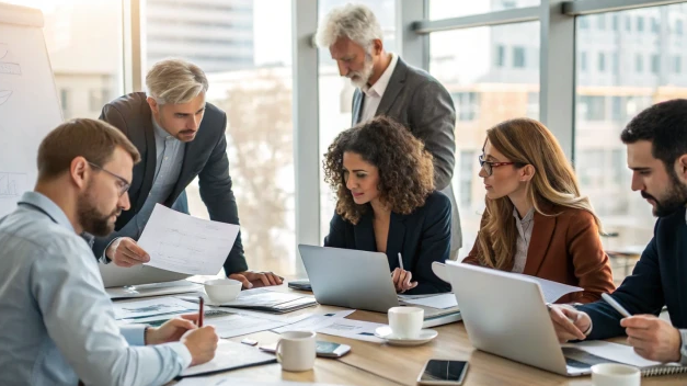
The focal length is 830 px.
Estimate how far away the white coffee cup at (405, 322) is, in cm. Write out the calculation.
Endpoints: (388, 322), (423, 322)
Actual size ≈ 8.5 cm
Size in pixels = 423 - 388 = 35 px
Distance from the camera = focal length · actual size / size in pixels = 830 · 8.5 / 35 = 201.6 cm
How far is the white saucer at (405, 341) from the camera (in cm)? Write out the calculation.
Endpoints: (375, 332), (437, 337)
Actual size ≈ 15.0 cm
Size in pixels = √((437 - 375)² + (337 - 332)²) = 62 px
Distance from the camera = focal length · actual size / size in pixels = 830 · 15.0 / 62 = 200.8 cm
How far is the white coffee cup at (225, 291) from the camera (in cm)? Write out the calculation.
Endpoints: (203, 287), (242, 287)
Actual size ≈ 11.5 cm
Size in pixels = 242 - 203 = 39 px
Distance from the camera = focal length · actual size / size in pixels = 830 · 11.5 / 39 = 244.7 cm
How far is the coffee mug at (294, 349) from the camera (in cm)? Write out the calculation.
Endpoints: (296, 330), (296, 372)
Actual size ≈ 8.9 cm
Size in pixels = 372 - 330 = 42 px
Distance from the camera = focal length · actual size / size in pixels = 830 · 8.9 / 42 = 175.9 cm
